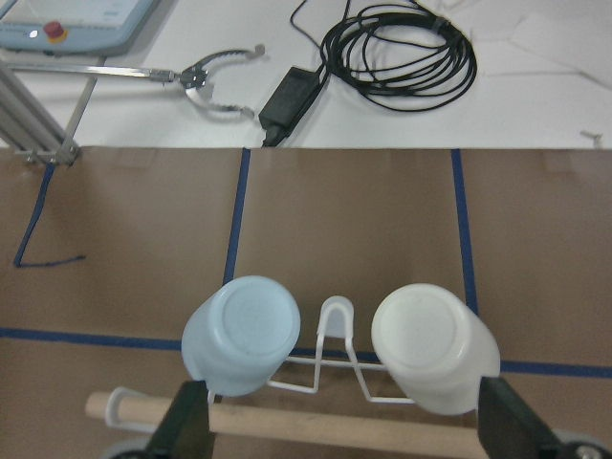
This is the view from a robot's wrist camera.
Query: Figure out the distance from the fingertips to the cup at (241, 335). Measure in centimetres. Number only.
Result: 12.6
